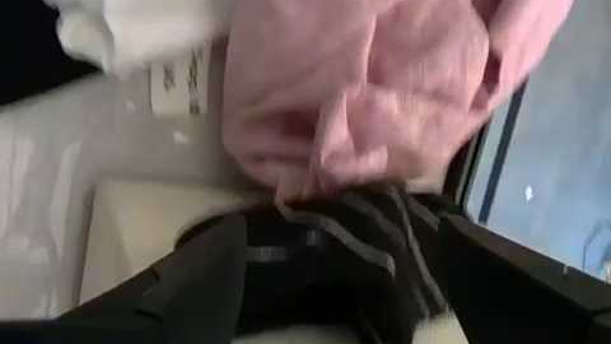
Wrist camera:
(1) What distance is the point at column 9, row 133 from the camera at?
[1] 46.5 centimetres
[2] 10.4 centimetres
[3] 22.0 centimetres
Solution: 3
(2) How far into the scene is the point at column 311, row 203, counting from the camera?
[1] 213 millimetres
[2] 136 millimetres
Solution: 1
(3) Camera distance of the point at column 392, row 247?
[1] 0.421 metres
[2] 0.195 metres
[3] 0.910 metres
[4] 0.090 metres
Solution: 2
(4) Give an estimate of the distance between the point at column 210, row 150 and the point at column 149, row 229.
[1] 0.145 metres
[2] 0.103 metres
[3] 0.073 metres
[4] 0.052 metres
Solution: 3
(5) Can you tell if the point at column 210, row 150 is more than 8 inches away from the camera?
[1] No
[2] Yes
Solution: 2
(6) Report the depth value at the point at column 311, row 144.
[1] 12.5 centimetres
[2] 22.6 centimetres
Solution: 2
